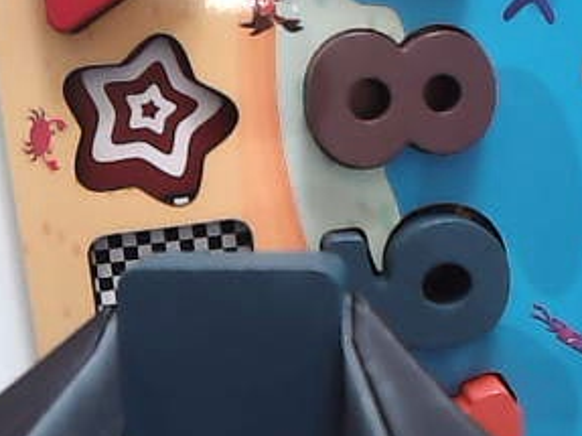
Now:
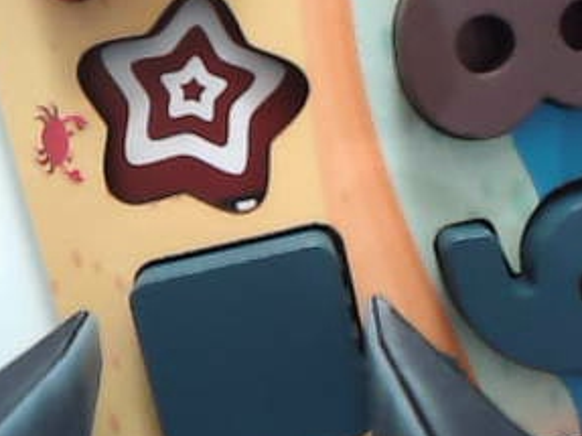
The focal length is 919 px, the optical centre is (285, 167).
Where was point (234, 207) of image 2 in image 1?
[172, 201]
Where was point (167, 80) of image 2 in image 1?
[130, 99]
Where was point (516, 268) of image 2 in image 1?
[379, 267]
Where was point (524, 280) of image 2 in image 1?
[383, 276]
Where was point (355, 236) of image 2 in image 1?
[261, 231]
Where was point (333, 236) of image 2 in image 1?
[246, 229]
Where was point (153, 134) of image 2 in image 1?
[115, 140]
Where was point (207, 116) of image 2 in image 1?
[159, 130]
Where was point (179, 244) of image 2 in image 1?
[127, 225]
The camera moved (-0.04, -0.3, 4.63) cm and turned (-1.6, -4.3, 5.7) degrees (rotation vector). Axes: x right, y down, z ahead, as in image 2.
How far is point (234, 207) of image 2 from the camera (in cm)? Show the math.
Match in image 1: (172, 201)
Lens distortion: small
With the camera's turn undone = (172, 201) rotated by (1.6, 4.3, -5.7) degrees = (244, 183)
Parallax in y = 183 - 207 = -24 px
Pixels from centre = 183 - 167 = 16 px
Depth = (focal length * move down - pixels from centre * move ahead) / parallax = (919 * (-0.3) - 16 * 4.63) / (-24) = (-275.7 - 74.08) / (-24) = -349.78 / (-24) = 14.6 cm
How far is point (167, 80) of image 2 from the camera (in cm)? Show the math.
Match in image 1: (130, 99)
Lens distortion: small
With the camera's turn undone = (130, 99) rotated by (1.6, 4.3, -5.7) degrees = (193, 86)
Parallax in x = 193 - 167 = 26 px
Pixels from centre = 193 - 285 = -92 px
Depth = (focal length * move right - pixels from centre * move ahead) / parallax = (919 * (-0.04) - (-92) * 4.63) / 26 = (-36.76 - (-425.96)) / 26 = 389.2 / 26 = 15.0 cm
